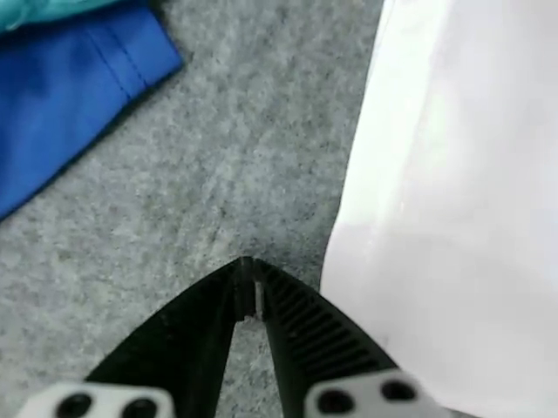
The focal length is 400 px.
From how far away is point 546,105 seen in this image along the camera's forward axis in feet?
0.370

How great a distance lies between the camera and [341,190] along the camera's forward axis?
0.120 metres

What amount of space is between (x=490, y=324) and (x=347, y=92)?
0.278ft

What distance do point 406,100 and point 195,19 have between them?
0.064 metres

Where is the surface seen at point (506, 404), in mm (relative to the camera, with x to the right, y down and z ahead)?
(78, 66, 130)

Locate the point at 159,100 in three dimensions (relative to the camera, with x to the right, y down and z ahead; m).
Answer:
(-0.032, -0.031, 0.117)

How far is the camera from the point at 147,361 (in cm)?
8.4

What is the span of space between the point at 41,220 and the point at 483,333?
14.5cm

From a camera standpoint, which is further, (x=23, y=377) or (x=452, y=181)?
(x=23, y=377)

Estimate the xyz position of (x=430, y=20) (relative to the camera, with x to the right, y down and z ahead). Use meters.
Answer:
(0.044, -0.050, 0.109)

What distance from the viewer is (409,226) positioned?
12.0cm

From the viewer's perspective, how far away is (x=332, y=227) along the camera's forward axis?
4.81 inches

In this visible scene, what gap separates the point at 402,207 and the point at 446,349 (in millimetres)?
49

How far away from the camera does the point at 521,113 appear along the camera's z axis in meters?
0.113

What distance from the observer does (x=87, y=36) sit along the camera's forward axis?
0.358 ft

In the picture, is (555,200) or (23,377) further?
(23,377)

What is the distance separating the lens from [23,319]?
135 mm

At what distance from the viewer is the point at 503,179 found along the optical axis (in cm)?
11.7

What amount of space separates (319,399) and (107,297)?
86mm

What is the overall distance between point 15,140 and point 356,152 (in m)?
0.100
